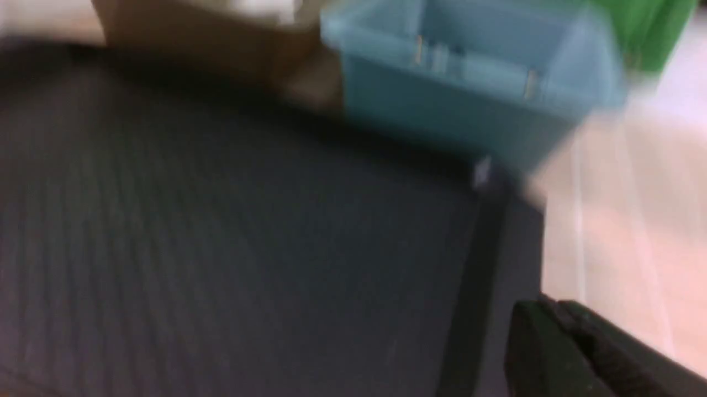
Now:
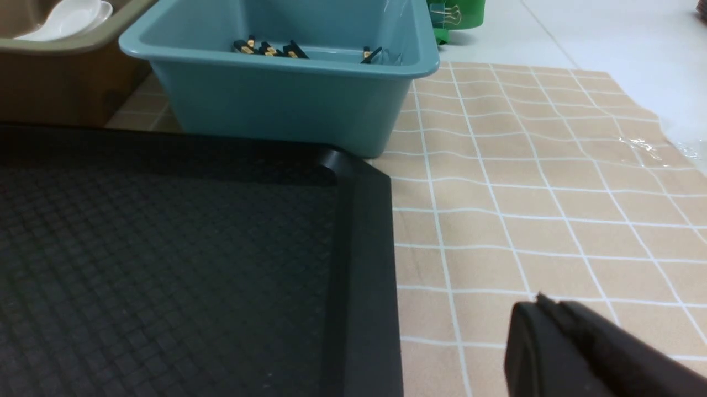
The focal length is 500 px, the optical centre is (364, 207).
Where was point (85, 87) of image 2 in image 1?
[273, 60]
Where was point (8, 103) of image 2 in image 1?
[203, 57]
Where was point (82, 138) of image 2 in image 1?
[256, 105]
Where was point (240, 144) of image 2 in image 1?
[392, 147]
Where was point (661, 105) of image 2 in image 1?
out of view
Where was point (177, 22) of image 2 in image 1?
[368, 20]
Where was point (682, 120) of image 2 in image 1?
out of view
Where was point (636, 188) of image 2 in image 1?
out of view
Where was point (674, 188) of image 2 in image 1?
out of view
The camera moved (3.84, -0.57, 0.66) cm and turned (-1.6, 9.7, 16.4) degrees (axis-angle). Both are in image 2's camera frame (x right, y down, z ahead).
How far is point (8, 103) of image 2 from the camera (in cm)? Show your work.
Match in image 1: (203, 57)
Lens distortion: small
Corrected for the turn = (203, 57) rotated by (1.6, -9.7, -16.4) degrees = (60, 98)
Disparity in x = 60 - 8 = 52 px
Pixels from centre = 60 - 364 = -304 px
Depth = (focal length * move right - pixels from centre * move ahead) / disparity = (500 * 3.84 - (-304) * 0.66) / 52 = (1920 - (-200.64)) / 52 = 2120.64 / 52 = 40.8 cm
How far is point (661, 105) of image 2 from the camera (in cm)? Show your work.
Match in image 1: out of view, so can't triangulate
Depth ≈ 60.2 cm
